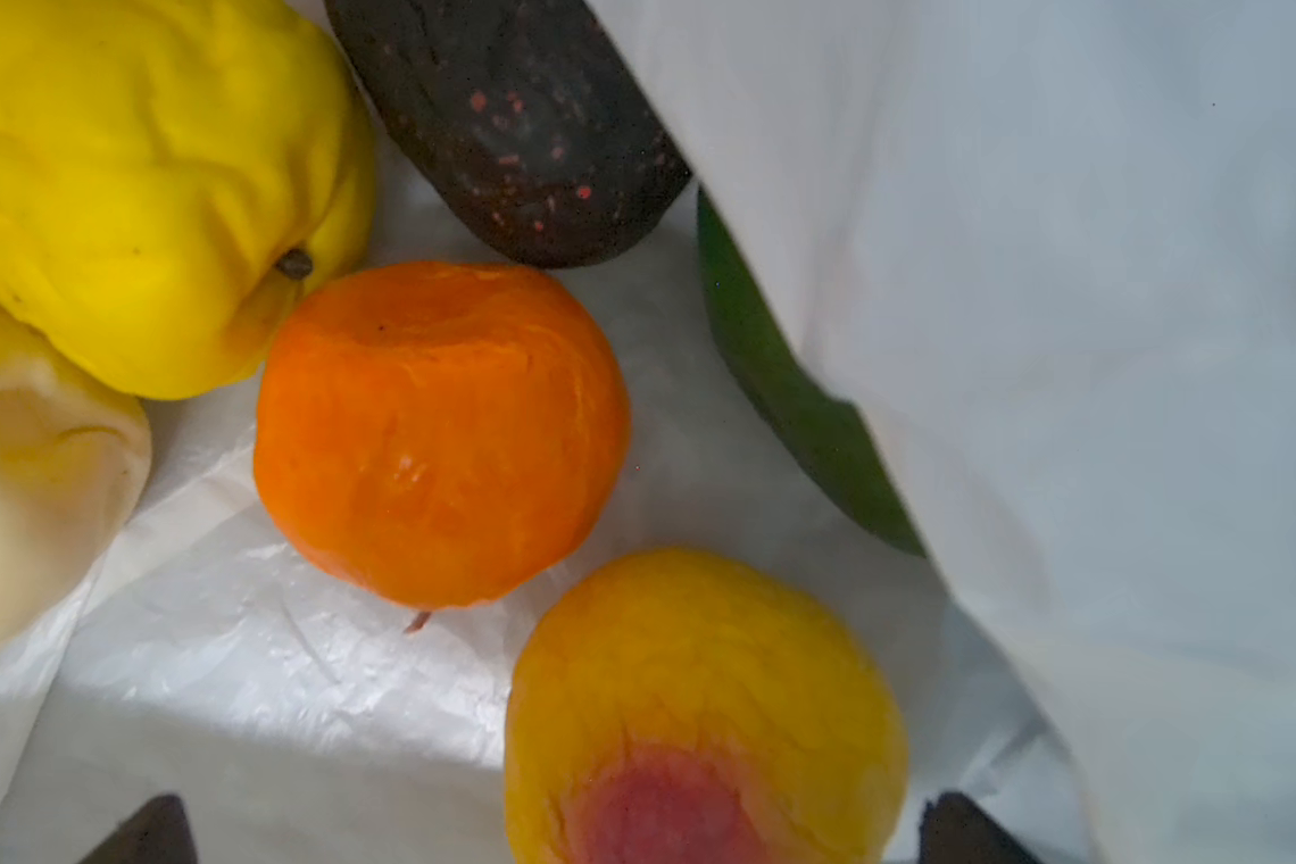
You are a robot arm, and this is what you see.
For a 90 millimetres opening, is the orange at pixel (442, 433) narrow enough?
Yes
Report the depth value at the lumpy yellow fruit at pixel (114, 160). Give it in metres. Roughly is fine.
0.11 metres
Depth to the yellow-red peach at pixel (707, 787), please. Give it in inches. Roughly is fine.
4 inches
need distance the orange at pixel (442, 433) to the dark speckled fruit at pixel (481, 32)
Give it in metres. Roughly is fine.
0.06 metres
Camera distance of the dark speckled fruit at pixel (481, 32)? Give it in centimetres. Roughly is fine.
11 centimetres
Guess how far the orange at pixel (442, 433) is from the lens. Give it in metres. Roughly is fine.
0.11 metres
